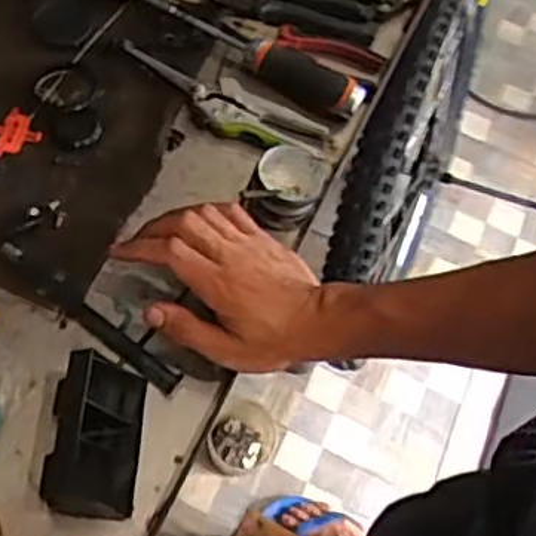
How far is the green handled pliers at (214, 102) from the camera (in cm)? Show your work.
Edges: (120, 49), (318, 141)
Actual span across the line of sight ≈ 19.7 cm
Apparent span = √((318 − 120)² + (141 − 49)²) = 218 px
Focal length ≈ 830 px
Depth = focal length × actual span ÷ apparent span = 830 × 19.7 ÷ 218 = 75.0 cm
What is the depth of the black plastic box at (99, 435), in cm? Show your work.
Edges: (96, 350), (75, 519)
Actual span across the line of sight ≈ 11.6 cm
Apparent span = √((96 − 75)² + (519 − 350)²) = 170 px
Depth = focal length × actual span ÷ apparent span = 830 × 11.6 ÷ 170 = 56.6 cm
